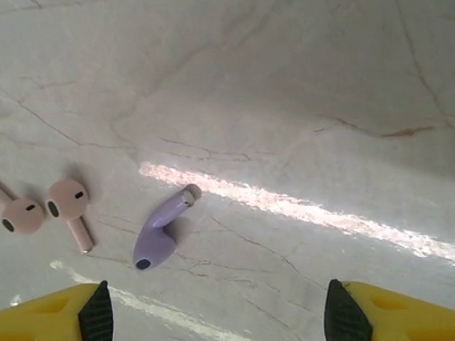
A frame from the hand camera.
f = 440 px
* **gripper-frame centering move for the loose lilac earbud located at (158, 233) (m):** left: 0.020 and down: 0.025
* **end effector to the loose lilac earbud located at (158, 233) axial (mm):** 56
